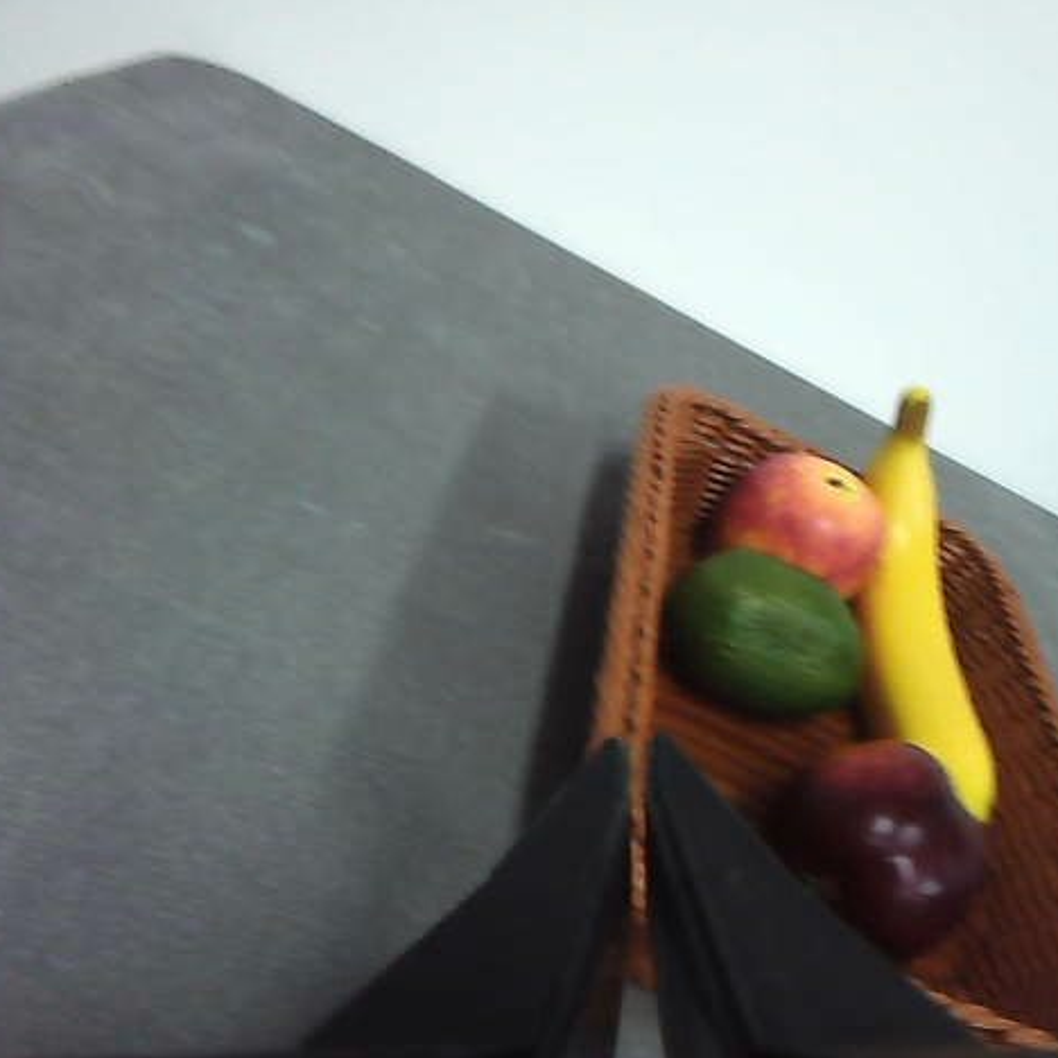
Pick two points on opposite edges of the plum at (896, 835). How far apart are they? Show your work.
Actual span ~ 4.8 cm
Edges: (837, 895), (948, 784)
Apparent span = sqrt((948 - 837)**2 + (895 - 784)**2) = 157 px
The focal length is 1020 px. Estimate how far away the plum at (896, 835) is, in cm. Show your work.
Distance = focal length * actual span / apparent span = 1020 * 4.8 / 157 = 31.2 cm
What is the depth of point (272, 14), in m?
0.64
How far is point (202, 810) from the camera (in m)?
0.26
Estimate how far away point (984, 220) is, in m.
0.70
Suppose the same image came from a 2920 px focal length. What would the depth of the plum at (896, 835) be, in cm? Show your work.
Distance = focal length * actual span / apparent span = 2920 * 4.8 / 157 = 89.3 cm
